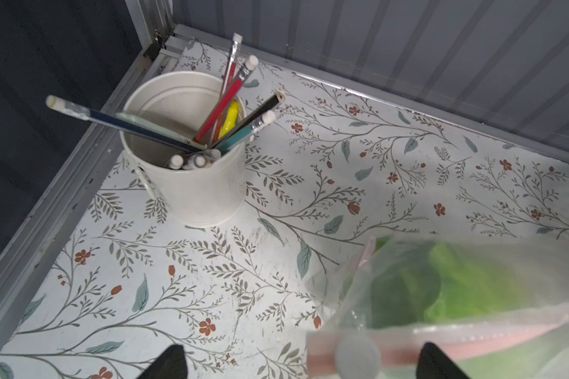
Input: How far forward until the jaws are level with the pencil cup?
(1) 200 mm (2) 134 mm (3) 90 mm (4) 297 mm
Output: (1)
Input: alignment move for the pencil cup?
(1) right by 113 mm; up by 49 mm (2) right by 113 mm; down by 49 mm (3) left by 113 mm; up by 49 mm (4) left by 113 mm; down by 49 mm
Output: (3)
